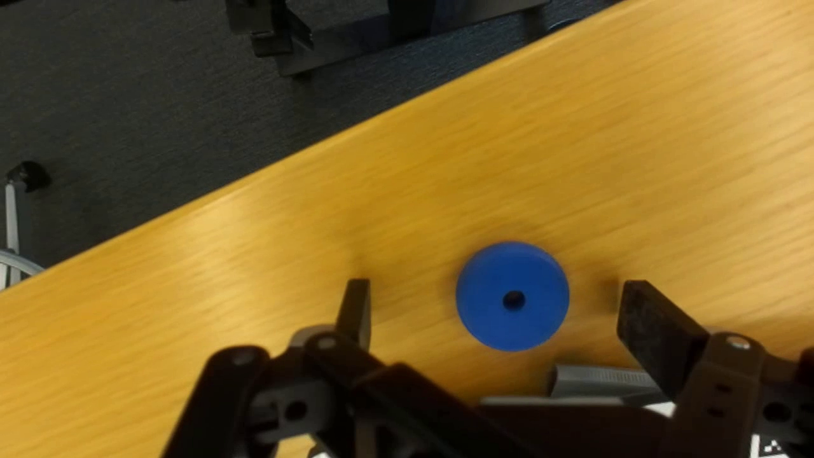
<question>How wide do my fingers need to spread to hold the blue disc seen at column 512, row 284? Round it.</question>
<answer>Just about 4 centimetres.</answer>
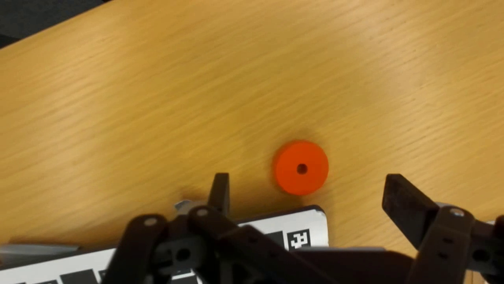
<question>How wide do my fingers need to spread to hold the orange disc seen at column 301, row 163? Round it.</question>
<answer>Just about 4 centimetres.</answer>
